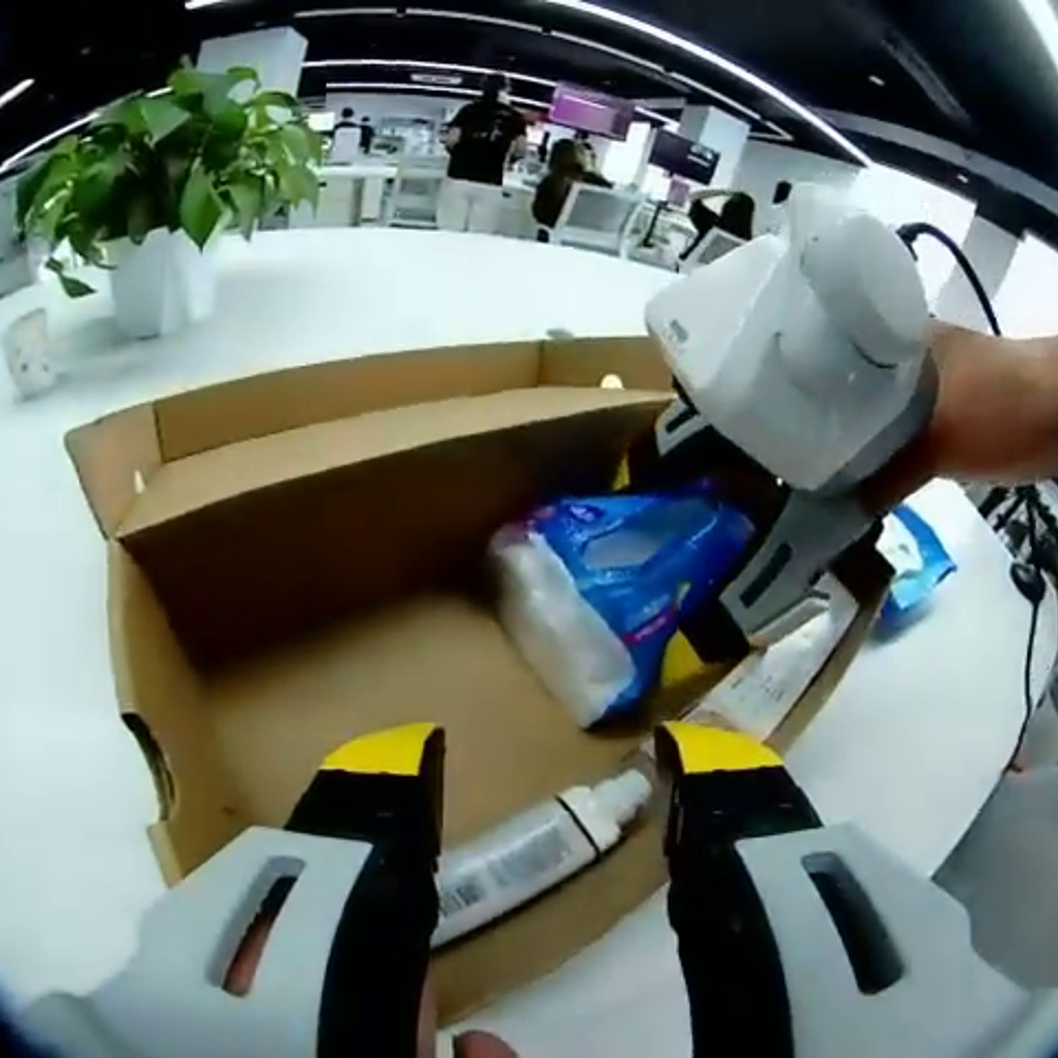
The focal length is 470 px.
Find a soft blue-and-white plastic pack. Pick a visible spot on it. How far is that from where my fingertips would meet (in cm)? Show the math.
Where the fingertips would meet: pixel (545, 704), depth ≈ 12.4 cm
Soft blue-and-white plastic pack: pixel (605, 574), depth ≈ 18.5 cm
Forward = object depth - fingertip depth = 18.5 - 12.4 = 6.1 cm
Right of the fingertips ≈ 2.3 cm
Down from the fingertips ≈ -3.1 cm
Total distance = √(forward² + right² + down²) = √(6.1² + 2.3² + (-3.1)²) = 7.2 cm
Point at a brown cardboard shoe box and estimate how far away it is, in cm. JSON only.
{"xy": [300, 519], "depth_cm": 14.9}
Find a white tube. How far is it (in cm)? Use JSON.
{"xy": [510, 865], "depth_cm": 12.1}
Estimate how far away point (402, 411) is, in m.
0.273
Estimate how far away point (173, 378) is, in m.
0.298
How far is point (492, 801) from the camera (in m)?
0.158
